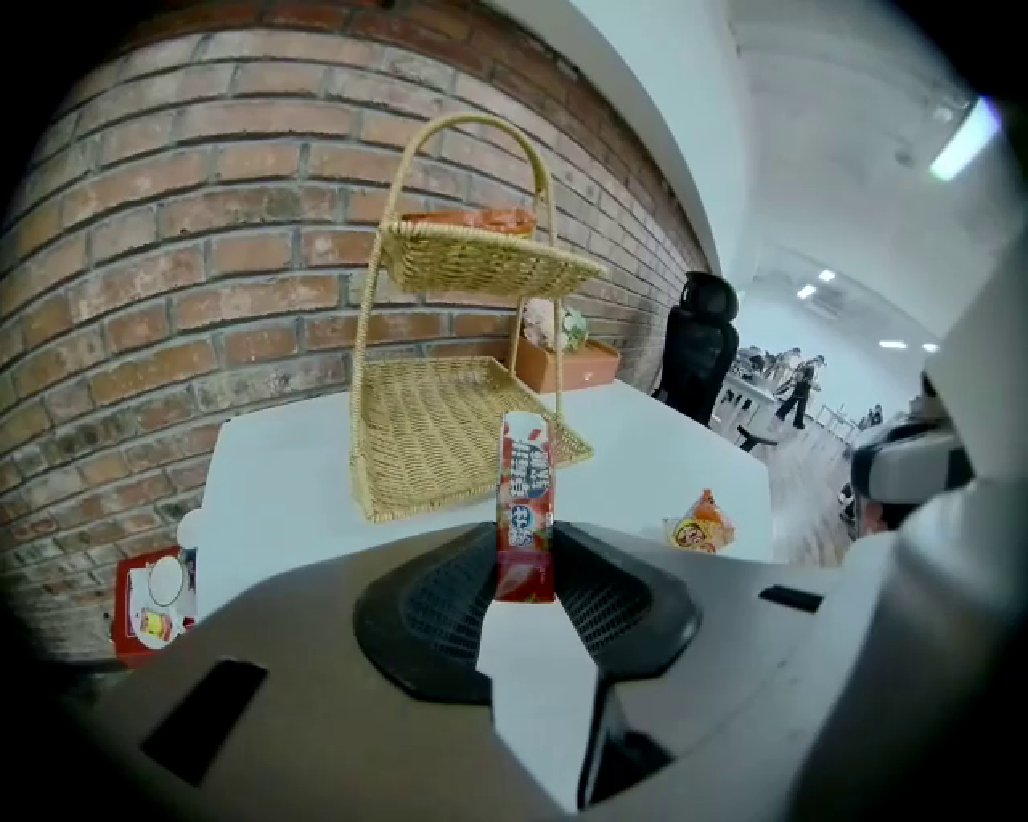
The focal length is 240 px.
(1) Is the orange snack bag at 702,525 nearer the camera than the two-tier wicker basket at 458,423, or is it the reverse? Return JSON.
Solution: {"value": "orange snack bag"}
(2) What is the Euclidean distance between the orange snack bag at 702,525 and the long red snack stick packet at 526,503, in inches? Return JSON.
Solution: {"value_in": 8.0}
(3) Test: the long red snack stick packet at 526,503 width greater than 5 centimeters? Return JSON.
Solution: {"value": false}
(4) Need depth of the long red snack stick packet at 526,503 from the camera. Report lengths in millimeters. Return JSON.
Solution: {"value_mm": 105}
